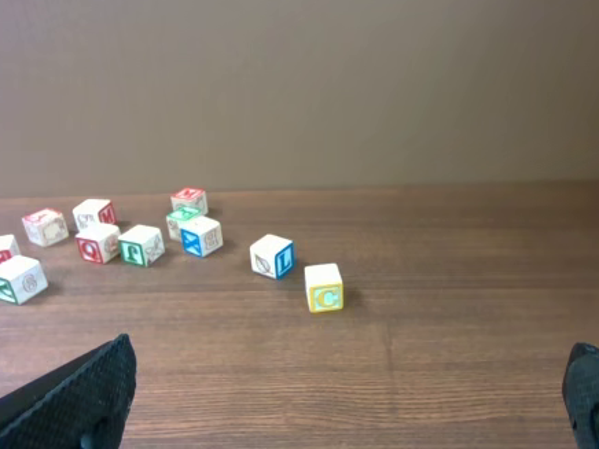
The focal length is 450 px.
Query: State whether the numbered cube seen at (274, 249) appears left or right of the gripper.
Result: left
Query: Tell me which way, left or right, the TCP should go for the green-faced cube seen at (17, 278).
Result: left
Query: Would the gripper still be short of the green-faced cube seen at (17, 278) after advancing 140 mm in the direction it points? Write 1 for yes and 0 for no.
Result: 1
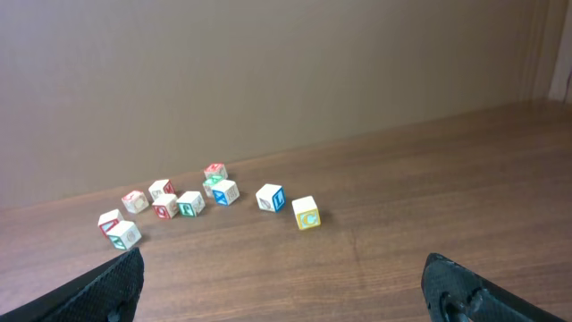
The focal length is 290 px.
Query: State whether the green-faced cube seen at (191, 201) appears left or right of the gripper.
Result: left
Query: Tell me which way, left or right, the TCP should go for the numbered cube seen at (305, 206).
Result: right
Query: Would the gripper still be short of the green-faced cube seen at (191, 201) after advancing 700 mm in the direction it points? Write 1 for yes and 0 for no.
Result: 0
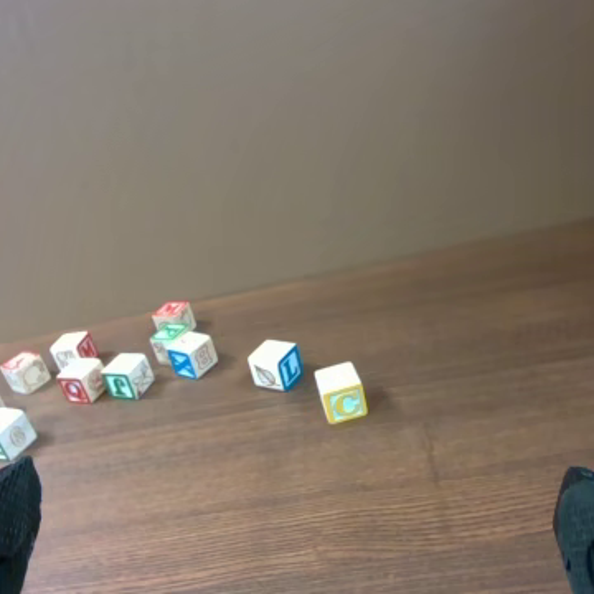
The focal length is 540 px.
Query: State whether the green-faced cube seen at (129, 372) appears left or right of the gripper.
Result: left
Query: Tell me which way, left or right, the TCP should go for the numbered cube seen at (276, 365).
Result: left
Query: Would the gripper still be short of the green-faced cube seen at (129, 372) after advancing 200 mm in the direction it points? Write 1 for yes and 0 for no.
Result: 1
